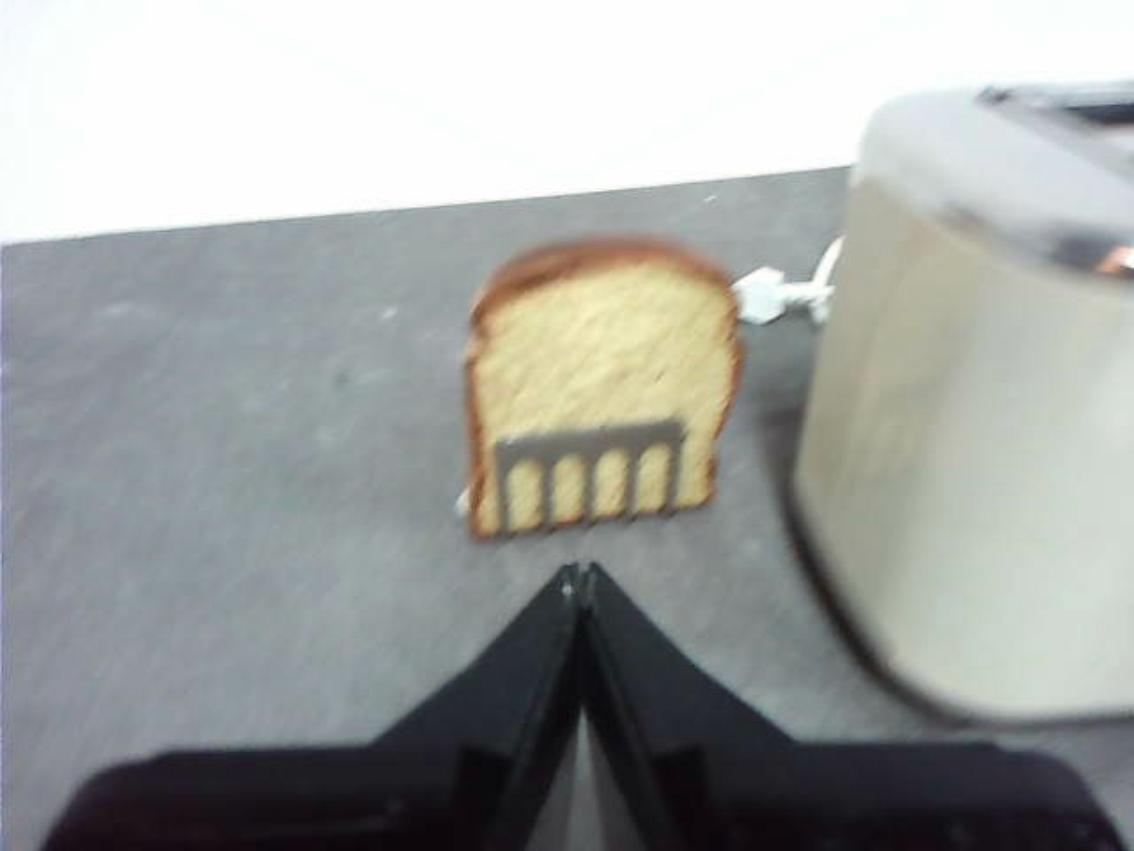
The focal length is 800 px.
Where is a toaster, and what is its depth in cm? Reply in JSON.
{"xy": [963, 479], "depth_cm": 23.3}
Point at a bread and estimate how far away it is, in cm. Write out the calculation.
Pixel: (599, 335)
Opposite edges: (466, 388), (735, 384)
Size in pixels = sqrt((735 - 466)**2 + (388 - 384)**2) = 269 px
Physical size ~ 10.9 cm
Distance = focal length * physical size / size in pixels = 800 * 10.9 / 269 = 32.4 cm
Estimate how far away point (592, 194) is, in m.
0.721
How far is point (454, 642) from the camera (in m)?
0.319
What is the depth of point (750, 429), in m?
0.433
